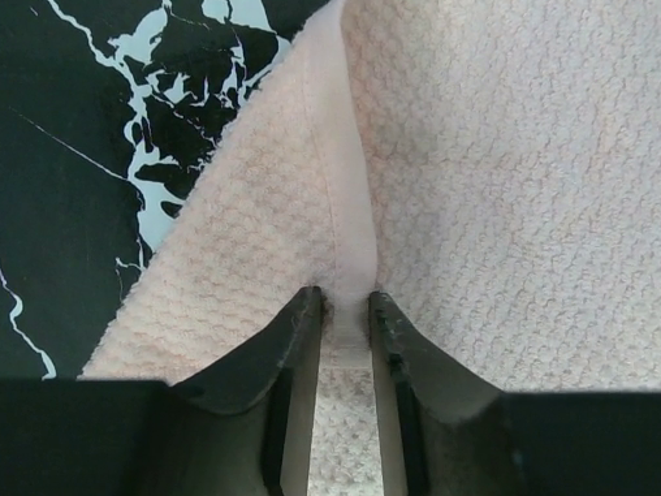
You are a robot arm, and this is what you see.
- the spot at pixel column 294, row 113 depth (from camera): 12.8 centimetres
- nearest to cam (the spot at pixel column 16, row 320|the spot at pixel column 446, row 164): the spot at pixel column 446, row 164
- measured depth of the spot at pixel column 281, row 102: 12.8 centimetres
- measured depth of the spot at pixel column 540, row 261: 14.0 centimetres
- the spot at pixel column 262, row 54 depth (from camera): 14.0 centimetres
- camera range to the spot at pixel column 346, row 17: 12.7 centimetres
